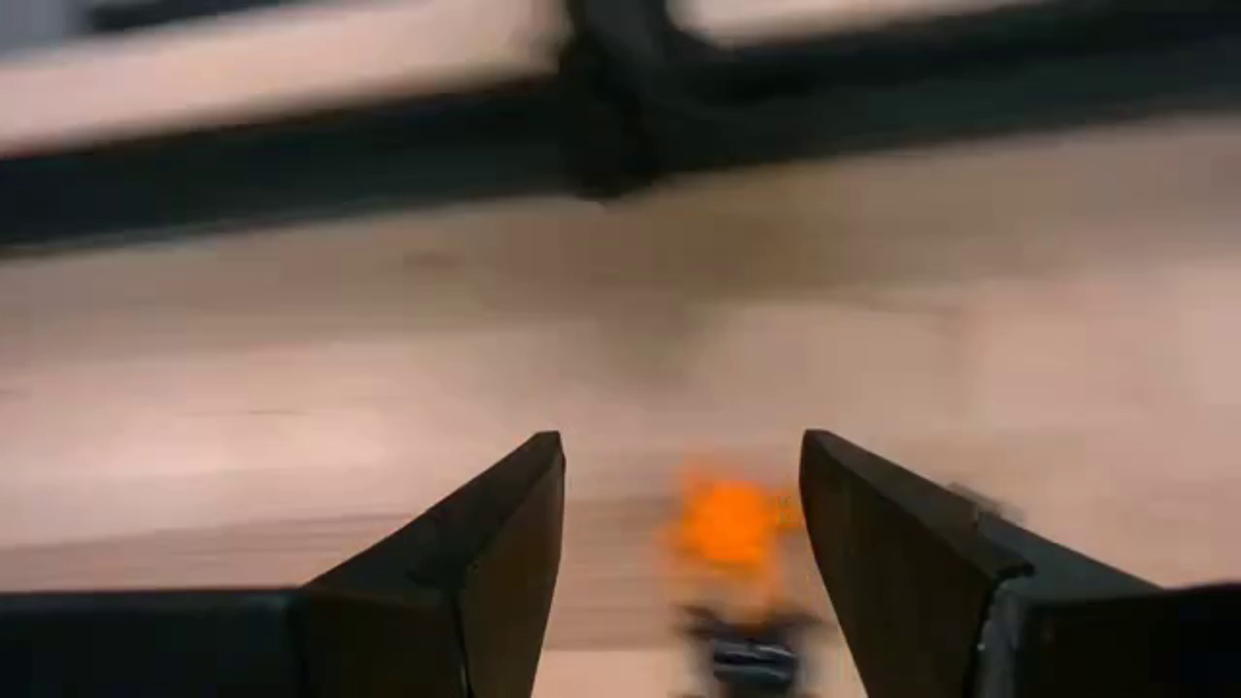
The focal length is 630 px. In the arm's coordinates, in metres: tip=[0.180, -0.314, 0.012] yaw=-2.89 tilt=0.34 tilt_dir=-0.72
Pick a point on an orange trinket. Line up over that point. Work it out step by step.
Orange trinket: at (731, 522)
Spot straight below the gripper: (701, 436)
Offset right in the image ≈ 0.006 m
Offset up in the image ≈ -0.017 m
Image right, in the arm's axes = (cos(yaw), sin(yaw)) = (cos(-2.89), sin(-2.89)) = (-0.969, -0.249)
Image up, in the arm's axes = (-sin(yaw), cos(yaw)) = (0.249, -0.969)
Move = offset right · image right + offset up · image up = 0.006 · (-0.969, -0.249) + (-0.017) · (0.249, -0.969) = (-0.010, 0.015) m
Target = tip + move = (0.180, -0.314) + (-0.010, 0.015) = (0.170, -0.299) m
Distance to move = √((-0.010)² + 0.015²) = 0.018 m
Lined up already (within 0.02 m)? 0.018 < 0.02, so yes
